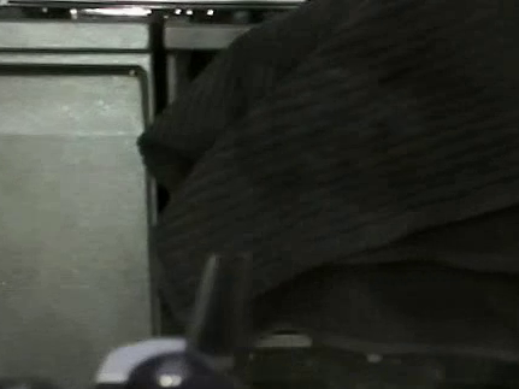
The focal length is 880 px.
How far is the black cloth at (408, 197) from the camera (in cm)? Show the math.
Actual size ~ 22.1 cm
Endpoints: (291, 13), (508, 356)
Size in the image = sqrt((508 - 291)**2 + (356 - 13)**2) = 406 px
Depth = focal length * actual size / size in the image = 880 * 22.1 / 406 = 47.9 cm
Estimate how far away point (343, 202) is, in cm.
46.2
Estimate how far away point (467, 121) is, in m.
0.46
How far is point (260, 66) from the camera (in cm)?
48.6
